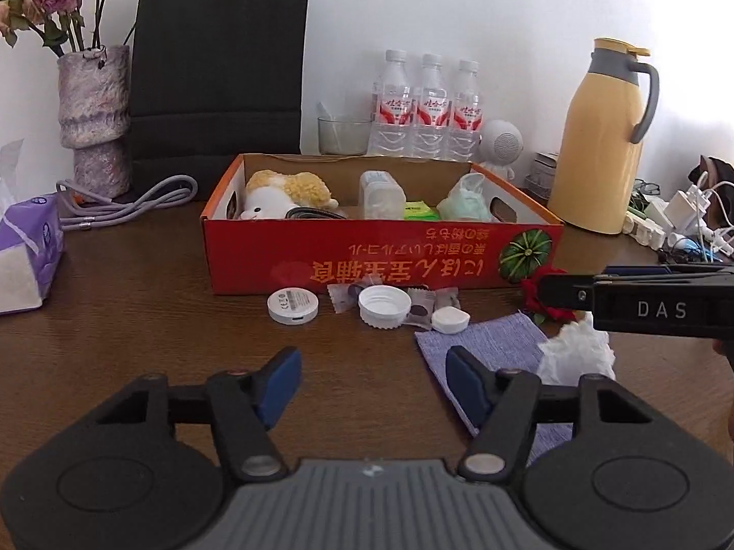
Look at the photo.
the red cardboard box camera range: 294 mm
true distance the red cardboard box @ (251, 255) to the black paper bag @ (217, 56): 324 mm
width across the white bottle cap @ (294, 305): 40 mm
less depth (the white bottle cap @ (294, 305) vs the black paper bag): the white bottle cap
